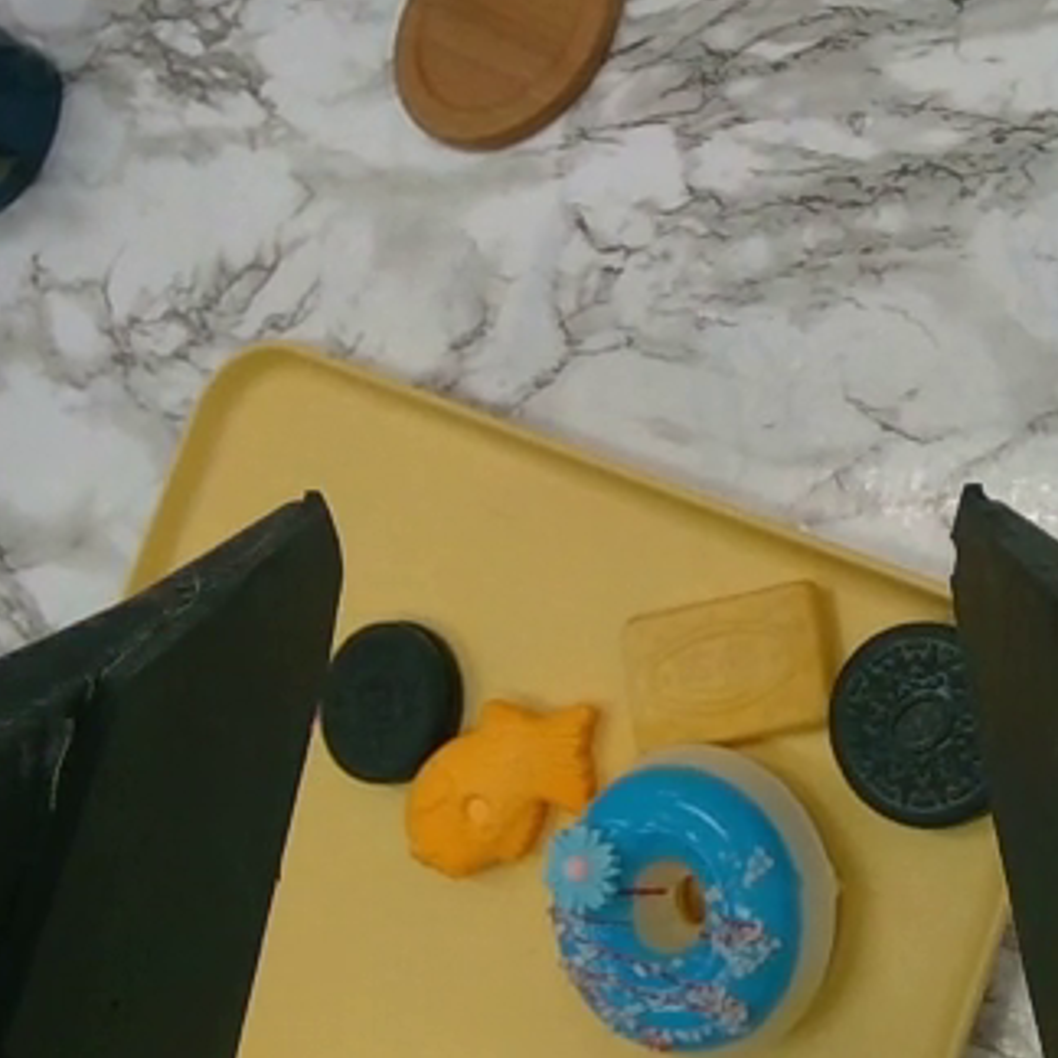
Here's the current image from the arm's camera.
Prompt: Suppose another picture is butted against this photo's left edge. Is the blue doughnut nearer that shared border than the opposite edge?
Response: no

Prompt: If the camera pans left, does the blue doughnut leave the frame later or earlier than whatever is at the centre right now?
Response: earlier

